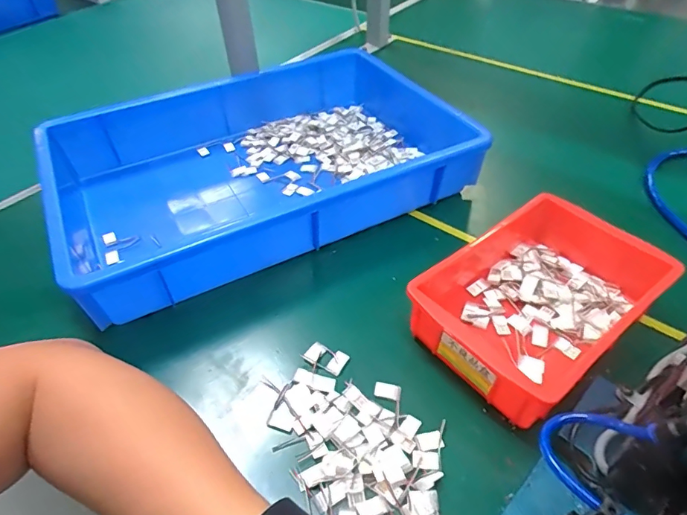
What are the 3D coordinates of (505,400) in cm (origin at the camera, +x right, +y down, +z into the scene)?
(11.7, 10.3, 33.1)

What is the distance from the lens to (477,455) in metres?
0.329

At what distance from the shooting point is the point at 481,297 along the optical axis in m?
0.419

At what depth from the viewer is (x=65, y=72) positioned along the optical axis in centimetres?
84.3

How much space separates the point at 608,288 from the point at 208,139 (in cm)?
48.0

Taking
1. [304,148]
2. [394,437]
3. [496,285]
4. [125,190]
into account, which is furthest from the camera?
[304,148]

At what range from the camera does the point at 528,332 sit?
393 mm

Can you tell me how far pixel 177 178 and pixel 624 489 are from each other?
50.8 centimetres

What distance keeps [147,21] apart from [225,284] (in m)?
0.726

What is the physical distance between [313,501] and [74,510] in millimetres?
762

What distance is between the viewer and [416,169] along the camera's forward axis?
0.449 m

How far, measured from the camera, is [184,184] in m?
0.535

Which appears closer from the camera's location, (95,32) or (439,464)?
(439,464)

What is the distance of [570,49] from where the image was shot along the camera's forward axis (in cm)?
102.2

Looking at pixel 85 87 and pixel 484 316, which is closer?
pixel 484 316

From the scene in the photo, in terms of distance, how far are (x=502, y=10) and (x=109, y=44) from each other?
2.770ft

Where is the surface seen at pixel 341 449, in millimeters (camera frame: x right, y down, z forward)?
(-2, 136, 322)

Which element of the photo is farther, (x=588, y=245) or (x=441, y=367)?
(x=588, y=245)

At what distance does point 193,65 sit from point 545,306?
92.7 centimetres

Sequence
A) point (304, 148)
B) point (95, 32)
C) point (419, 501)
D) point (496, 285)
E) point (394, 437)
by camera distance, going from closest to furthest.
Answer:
point (419, 501) < point (394, 437) < point (496, 285) < point (304, 148) < point (95, 32)

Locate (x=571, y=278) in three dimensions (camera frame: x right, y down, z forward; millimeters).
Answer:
(212, 20, 428)

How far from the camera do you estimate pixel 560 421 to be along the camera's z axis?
0.271 m

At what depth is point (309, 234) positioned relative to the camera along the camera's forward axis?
17.23 inches
